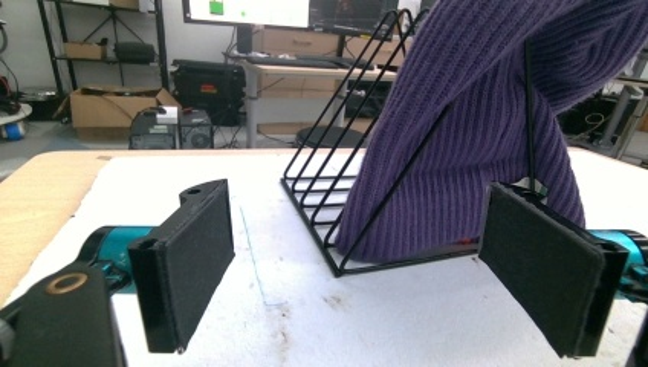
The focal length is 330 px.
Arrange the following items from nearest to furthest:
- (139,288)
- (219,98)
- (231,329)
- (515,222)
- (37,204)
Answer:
(139,288)
(515,222)
(231,329)
(37,204)
(219,98)

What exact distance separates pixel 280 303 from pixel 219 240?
0.412ft

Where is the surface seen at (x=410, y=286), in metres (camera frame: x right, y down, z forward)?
(0.059, 0.071, 0.229)

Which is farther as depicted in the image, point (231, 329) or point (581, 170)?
point (581, 170)

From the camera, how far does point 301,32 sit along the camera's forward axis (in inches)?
98.33

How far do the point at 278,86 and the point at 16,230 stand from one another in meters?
1.905

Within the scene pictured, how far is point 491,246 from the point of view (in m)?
0.098

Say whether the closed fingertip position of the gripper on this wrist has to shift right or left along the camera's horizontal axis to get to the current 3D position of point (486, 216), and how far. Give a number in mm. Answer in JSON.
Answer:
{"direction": "right", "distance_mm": 40}

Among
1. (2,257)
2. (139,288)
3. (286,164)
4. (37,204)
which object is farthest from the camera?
(286,164)

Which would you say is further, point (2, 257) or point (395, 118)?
point (2, 257)

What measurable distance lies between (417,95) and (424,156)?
55mm

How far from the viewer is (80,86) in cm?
271.3

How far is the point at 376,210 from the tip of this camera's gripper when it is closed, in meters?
0.109

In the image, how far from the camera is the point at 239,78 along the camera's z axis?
105.00 inches

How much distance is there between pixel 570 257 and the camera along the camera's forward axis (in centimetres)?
6.8

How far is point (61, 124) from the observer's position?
2448 millimetres

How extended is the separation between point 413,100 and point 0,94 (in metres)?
3.095

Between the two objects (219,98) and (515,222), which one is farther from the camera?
(219,98)

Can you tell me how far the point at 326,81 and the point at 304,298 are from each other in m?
2.201

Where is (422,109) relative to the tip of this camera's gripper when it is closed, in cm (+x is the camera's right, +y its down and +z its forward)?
(4.6, -4.9, 7.4)

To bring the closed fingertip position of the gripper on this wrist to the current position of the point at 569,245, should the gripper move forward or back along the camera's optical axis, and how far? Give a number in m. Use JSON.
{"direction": "back", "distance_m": 0.045}

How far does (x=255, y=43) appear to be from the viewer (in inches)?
97.93

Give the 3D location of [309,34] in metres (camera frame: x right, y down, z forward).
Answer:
(-0.115, -1.132, 2.516)

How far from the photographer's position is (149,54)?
2.603 meters

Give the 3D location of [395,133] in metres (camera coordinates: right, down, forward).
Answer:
(0.042, -0.029, 0.197)

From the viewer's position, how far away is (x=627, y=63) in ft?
0.733

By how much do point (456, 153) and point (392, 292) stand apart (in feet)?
0.352
